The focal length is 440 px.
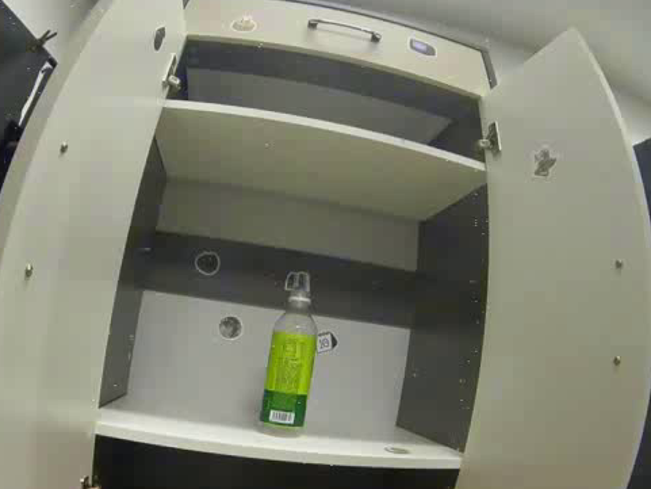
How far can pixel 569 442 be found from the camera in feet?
1.038

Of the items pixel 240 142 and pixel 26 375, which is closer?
pixel 26 375

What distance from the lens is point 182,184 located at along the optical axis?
72.5 cm

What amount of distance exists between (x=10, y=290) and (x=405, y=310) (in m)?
0.671

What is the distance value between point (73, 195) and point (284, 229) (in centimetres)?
50.1

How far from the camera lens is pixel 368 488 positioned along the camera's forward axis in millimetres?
654

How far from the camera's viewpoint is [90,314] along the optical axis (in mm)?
327

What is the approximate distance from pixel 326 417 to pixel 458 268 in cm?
35.5

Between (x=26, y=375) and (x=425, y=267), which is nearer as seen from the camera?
(x=26, y=375)

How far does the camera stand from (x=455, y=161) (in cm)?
58.0

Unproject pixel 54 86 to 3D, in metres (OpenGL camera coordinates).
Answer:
(-0.145, 0.113, -0.202)

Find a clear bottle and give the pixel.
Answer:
[291, 358]

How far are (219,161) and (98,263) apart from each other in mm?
361

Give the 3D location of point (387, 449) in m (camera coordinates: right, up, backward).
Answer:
(0.087, -0.283, -0.492)

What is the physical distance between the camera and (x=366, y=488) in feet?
2.142

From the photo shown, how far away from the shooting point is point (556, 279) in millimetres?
410

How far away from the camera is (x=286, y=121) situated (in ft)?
1.753

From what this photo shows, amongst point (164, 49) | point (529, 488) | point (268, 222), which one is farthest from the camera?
point (268, 222)
